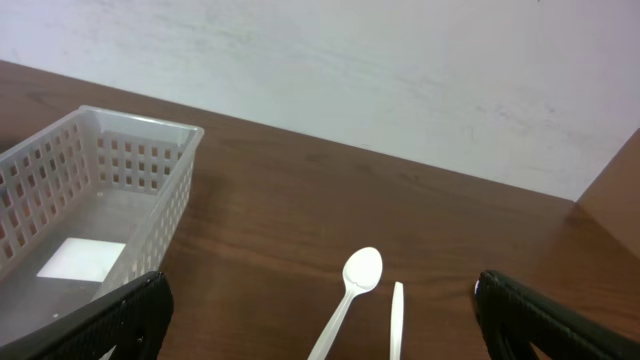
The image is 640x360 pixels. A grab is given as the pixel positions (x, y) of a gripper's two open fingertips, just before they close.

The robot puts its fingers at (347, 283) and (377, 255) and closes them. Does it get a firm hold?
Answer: No

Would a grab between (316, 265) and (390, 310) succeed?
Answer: No

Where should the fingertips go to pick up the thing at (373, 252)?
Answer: [[341, 254], [389, 281]]

